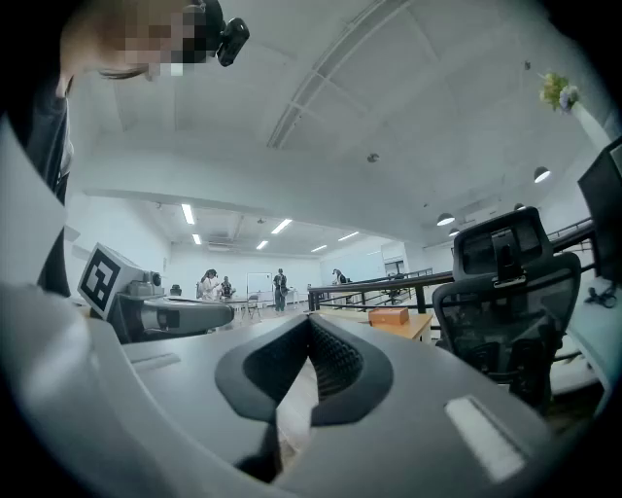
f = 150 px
Prompt: If I'm looking through this camera, how far away is the surface at x=415, y=194, in meters? Answer in a sentence.
Response: Along the camera's viewing axis, the surface at x=415, y=194 is 3.87 m out.

Prompt: Estimate the real-world distance between the surface at x=417, y=329 and the surface at x=380, y=235. [meters] Answer in a sentence.
Response: distance from the surface at x=417, y=329 to the surface at x=380, y=235 is roughly 3.63 m

Prompt: Camera-to-surface at x=380, y=235 range, in meters? Tell me briefly.
Response: The surface at x=380, y=235 is at a depth of 3.92 m.

Prompt: I'm trying to figure out how much farther back the surface at x=343, y=159 is than the surface at x=282, y=212. Any idea, in meters? Answer in a sentence.
Response: The camera's distance to the surface at x=343, y=159 is greater than its distance to the surface at x=282, y=212 by 0.70 m.

Prompt: depth check: the surface at x=417, y=329 beyond the surface at x=318, y=290? Write 1 for yes and 0 for no.
Response: 0

Prompt: How far do you reckon the surface at x=415, y=194 is from the surface at x=318, y=290, in meters? Answer in a sentence.
Response: In the real scene, the surface at x=415, y=194 and the surface at x=318, y=290 are separated by 4.23 m, point to point.

Prompt: What's the z-distance of the surface at x=405, y=263 from the camera, in meters? Answer in a sentence.
Response: Seen from the camera, the surface at x=405, y=263 lies at a depth of 4.98 m.

